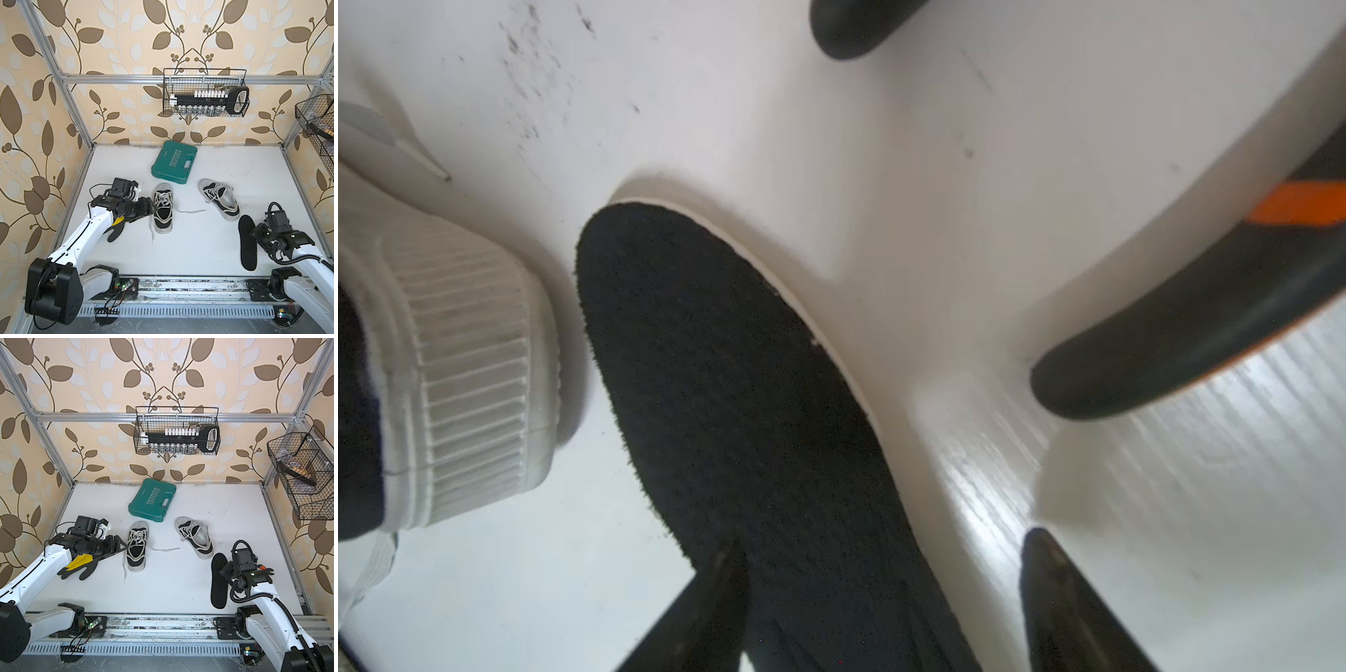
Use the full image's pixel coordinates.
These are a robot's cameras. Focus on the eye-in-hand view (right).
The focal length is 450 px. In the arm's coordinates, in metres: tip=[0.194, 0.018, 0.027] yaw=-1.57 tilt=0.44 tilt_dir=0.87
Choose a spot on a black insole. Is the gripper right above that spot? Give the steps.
Black insole: pixel (736, 399)
Where the gripper would land: (901, 511)
Error right in the image: about -0.043 m
Error up in the image: about 0.024 m
Image right, in the arm's axes = (cos(yaw), sin(yaw)) = (cos(-1.57), sin(-1.57)) = (0.001, -1.000)
Image up, in the arm's axes = (-sin(yaw), cos(yaw)) = (1.000, 0.001)
Move = error right * image right + error up * image up = -0.043 * (0.001, -1.000) + 0.024 * (1.000, 0.001) = (0.024, 0.043) m
Target = tip + move = (0.194, 0.018) + (0.024, 0.043) = (0.218, 0.061) m
Length of the move = sqrt(0.024^2 + 0.043^2) = 0.049 m
Lined up (within 0.02 m)? 0.049 >= 0.02, so no
